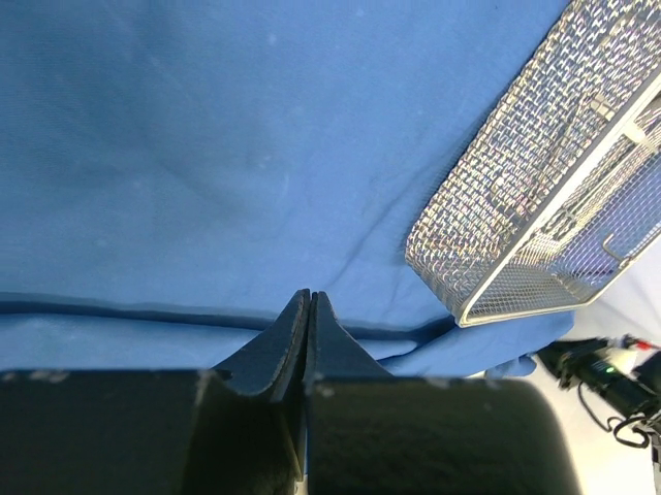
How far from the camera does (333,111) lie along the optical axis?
17.8 centimetres

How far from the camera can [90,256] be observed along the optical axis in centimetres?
16.3

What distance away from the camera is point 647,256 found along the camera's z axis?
791 millimetres

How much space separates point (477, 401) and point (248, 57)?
14.4 cm

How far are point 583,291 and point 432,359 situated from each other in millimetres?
217

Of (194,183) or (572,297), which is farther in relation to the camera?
(572,297)

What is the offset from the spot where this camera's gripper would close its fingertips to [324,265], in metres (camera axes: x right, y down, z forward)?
(0.003, -0.009, 0.102)

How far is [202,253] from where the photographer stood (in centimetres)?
19.3

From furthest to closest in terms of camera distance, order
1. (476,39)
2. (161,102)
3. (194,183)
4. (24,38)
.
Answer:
(476,39) > (194,183) > (161,102) > (24,38)

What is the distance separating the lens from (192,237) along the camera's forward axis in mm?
183

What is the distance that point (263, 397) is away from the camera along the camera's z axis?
0.149ft

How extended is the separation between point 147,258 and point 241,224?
0.145ft

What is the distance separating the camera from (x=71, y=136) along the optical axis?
0.131 metres

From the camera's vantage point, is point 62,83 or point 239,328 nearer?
point 62,83

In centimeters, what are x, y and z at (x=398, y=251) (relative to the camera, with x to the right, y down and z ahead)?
(4.9, -0.1, 28.5)

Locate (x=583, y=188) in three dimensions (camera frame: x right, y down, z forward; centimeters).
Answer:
(25.1, -6.3, 39.6)

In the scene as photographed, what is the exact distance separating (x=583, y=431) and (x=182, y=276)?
94.9 centimetres

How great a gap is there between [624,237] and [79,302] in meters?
0.529

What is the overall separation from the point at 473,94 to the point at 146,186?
0.171 metres

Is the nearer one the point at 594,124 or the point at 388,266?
the point at 594,124

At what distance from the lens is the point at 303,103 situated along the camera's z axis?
167 mm

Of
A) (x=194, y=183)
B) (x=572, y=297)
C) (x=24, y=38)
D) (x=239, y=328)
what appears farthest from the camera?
(x=572, y=297)

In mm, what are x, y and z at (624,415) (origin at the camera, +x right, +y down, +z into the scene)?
(457, 252, 620)

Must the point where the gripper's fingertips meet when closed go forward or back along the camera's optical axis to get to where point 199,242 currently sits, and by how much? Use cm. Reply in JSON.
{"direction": "forward", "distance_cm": 3.8}

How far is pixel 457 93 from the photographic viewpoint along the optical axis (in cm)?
21.0

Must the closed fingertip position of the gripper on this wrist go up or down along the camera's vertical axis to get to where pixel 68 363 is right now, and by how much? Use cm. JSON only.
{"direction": "down", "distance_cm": 3.4}

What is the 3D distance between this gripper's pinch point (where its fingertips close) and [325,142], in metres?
0.077
